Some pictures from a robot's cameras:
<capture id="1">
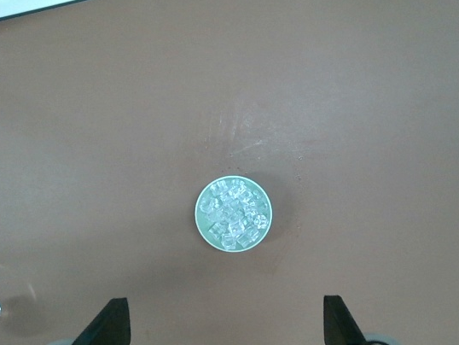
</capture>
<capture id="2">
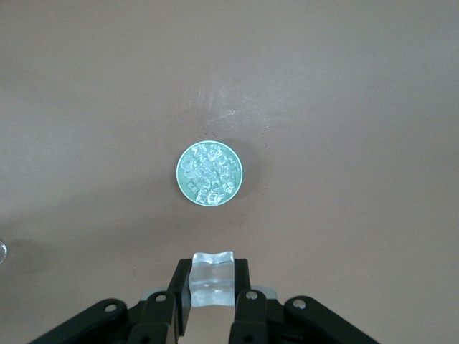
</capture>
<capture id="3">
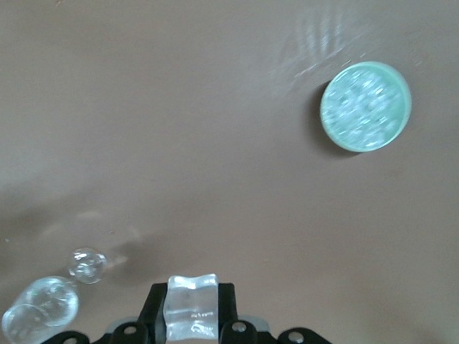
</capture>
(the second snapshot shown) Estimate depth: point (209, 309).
Looks like 665 mm.
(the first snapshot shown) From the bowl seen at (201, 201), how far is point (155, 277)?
Looks like 194 mm.
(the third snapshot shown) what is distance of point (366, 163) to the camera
It's roughly 588 mm from the lens.
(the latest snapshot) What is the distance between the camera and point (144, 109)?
Roughly 568 mm.
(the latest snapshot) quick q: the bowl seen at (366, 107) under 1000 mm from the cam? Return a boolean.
true
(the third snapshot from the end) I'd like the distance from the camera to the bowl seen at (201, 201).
Maybe 580 mm.
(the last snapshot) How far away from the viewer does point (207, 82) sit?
565 mm or so.
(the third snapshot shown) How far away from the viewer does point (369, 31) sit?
The camera is 561 mm from point (369, 31).
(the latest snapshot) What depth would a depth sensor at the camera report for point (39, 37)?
Around 549 mm.
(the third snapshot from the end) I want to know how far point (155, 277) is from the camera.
Approximately 645 mm.
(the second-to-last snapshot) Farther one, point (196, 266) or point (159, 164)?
Point (159, 164) is farther.
